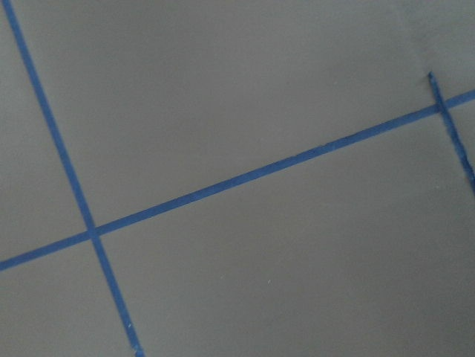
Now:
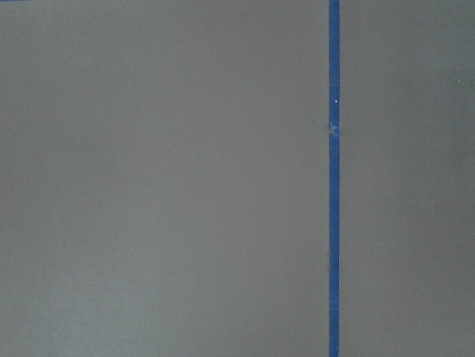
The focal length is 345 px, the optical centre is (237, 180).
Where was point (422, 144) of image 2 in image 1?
[212, 336]
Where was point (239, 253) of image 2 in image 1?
out of view
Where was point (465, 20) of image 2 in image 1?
[210, 225]
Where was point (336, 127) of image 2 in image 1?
[138, 346]
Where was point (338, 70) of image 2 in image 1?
[121, 298]
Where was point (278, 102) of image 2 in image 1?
[82, 340]
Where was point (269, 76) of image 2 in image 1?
[67, 321]
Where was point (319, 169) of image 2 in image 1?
out of view
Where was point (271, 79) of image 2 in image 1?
[70, 323]
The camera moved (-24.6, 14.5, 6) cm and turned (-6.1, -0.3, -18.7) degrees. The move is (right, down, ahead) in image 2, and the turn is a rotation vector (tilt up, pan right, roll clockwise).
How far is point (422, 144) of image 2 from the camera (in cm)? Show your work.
Same point in image 1: (212, 336)
Lens distortion: small
Without the rotation = (212, 336) rotated by (6.1, 0.3, 18.7) degrees = (174, 279)
Shift in x = 174 - 422 = -248 px
Pixels from centre = 174 - 237 = -63 px
Depth = (focal length * move right - pixels from centre * move ahead) / shift = (345 * (-24.6) - (-63) * 6) / (-248) = (-8487 - (-378)) / (-248) = -8109 / (-248) = 32.7 cm
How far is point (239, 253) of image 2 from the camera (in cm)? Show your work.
Same point in image 1: out of view, so can't triangulate
Depth by eye: about 34.3 cm
